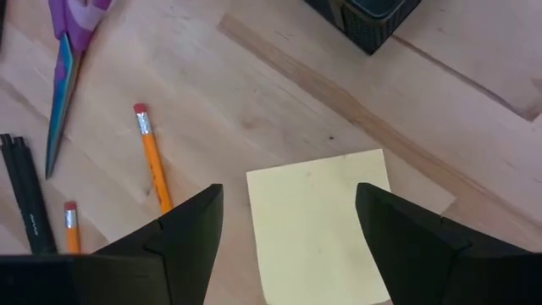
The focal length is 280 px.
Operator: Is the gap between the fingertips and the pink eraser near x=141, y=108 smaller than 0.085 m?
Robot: no
